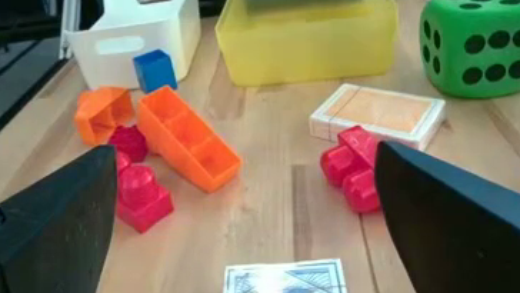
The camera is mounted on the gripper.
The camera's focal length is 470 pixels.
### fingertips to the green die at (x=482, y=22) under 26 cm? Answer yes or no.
no

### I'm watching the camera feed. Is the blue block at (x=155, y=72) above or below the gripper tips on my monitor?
above

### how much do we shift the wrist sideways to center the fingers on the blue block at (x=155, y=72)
left 6.8 cm

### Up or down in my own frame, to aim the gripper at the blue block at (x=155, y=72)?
down

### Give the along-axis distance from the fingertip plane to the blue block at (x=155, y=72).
34.9 cm

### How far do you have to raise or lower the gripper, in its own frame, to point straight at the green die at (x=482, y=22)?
down 2.5 cm

